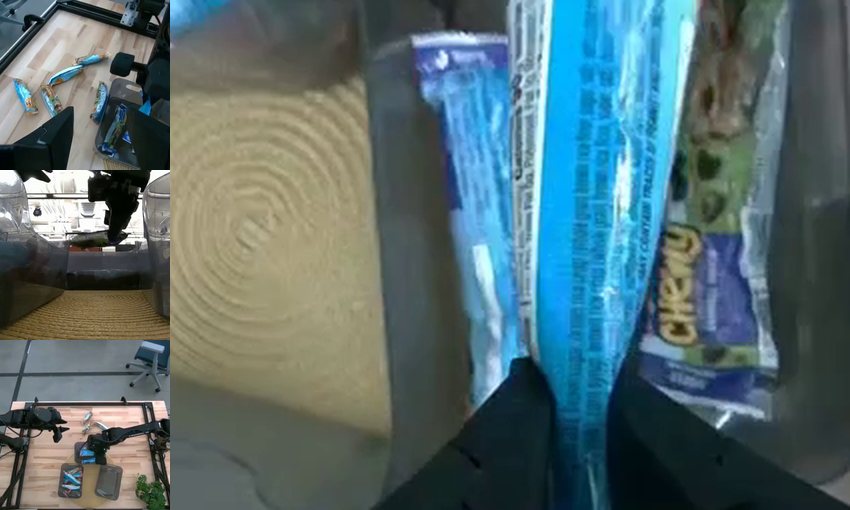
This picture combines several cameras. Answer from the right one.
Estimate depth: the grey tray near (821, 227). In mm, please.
189 mm.
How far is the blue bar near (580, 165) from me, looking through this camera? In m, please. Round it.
0.10 m.
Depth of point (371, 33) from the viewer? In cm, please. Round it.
18 cm.
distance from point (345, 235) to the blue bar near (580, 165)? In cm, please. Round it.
14 cm.
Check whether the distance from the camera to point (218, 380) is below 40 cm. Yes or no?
Yes.
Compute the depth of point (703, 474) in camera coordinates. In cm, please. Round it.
7 cm.
